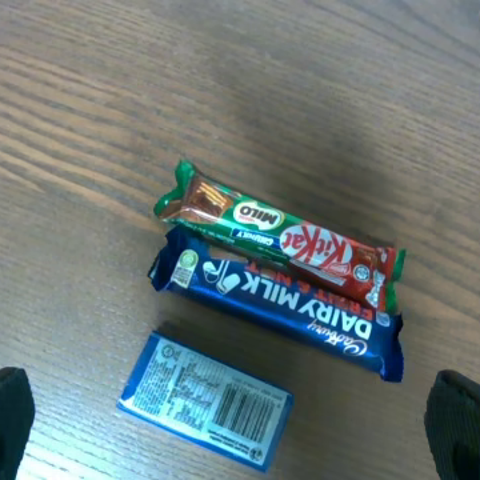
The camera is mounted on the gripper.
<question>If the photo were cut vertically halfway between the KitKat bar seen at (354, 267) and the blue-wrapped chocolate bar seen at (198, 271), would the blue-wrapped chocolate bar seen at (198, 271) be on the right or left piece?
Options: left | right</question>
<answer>left</answer>
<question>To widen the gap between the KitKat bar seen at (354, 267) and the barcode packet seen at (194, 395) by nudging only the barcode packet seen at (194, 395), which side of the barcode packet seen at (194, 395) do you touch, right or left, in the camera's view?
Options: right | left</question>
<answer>right</answer>
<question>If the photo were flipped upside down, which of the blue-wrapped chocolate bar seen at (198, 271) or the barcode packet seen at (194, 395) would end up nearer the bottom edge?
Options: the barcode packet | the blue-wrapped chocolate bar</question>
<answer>the blue-wrapped chocolate bar</answer>
